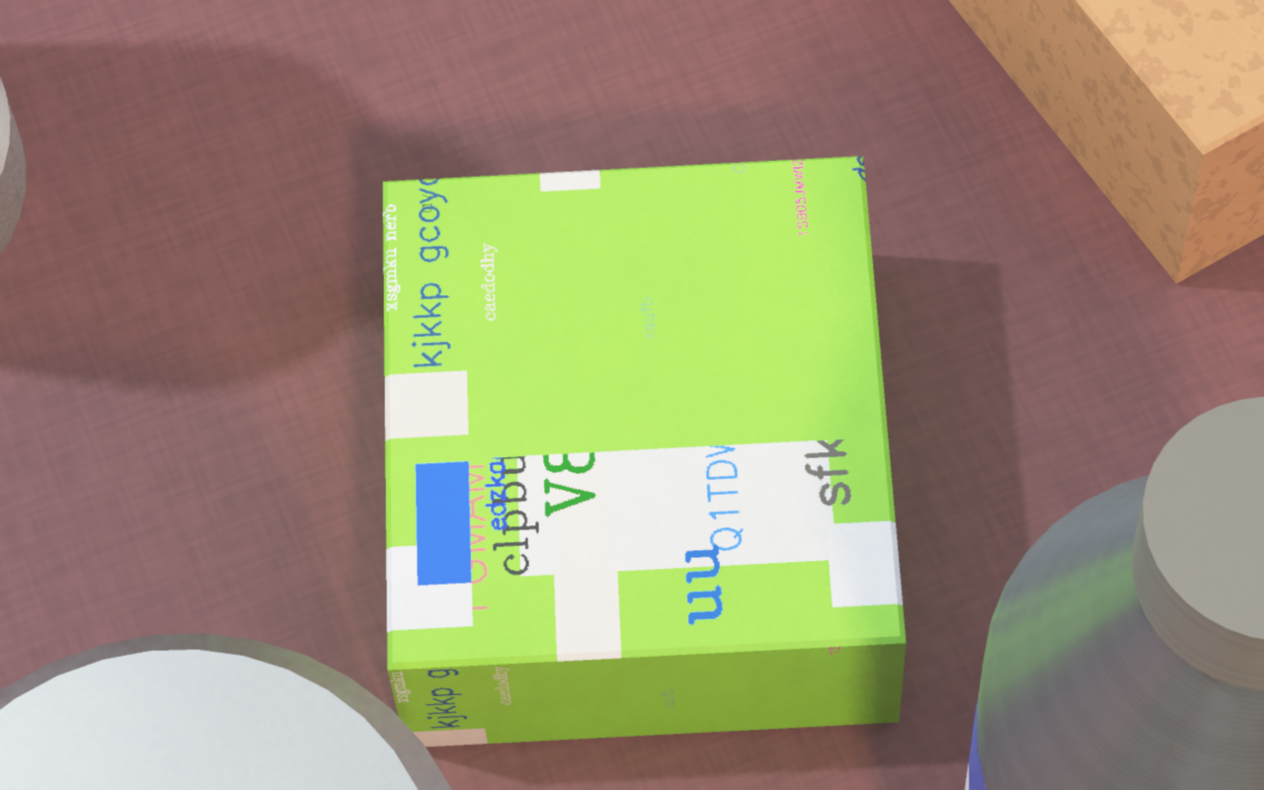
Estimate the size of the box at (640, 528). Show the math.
Real span ≈ 8.9 cm
Edge pixels: (621, 168), (651, 733)
Span in the image = √((651 − 621)² + (733 − 168)²) = 566 px
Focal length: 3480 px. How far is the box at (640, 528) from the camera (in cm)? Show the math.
Depth = focal length × real span ÷ span in the image = 3480 × 8.9 ÷ 566 = 54.7 cm
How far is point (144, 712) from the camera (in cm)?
41.9
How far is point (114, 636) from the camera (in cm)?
54.5
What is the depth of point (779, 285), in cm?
53.6
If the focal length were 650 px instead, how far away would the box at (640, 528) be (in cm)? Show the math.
Depth = focal length × real span ÷ span in the image = 650 × 8.9 ÷ 566 = 10.2 cm
